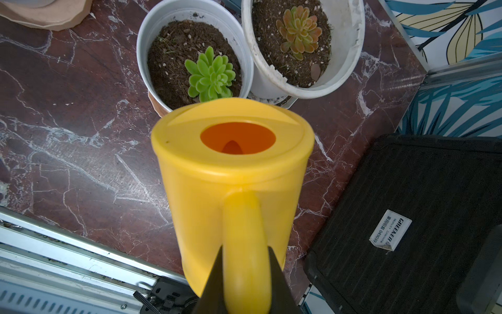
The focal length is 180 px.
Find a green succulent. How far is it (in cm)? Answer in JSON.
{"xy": [213, 75], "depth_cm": 20.5}
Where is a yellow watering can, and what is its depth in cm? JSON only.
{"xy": [203, 145], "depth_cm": 8.6}
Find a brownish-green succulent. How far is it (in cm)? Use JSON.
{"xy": [298, 29], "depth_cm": 23.5}
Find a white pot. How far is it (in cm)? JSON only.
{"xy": [208, 12], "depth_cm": 21.3}
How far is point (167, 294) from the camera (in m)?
0.082
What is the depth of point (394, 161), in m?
0.369
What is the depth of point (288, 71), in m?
0.253
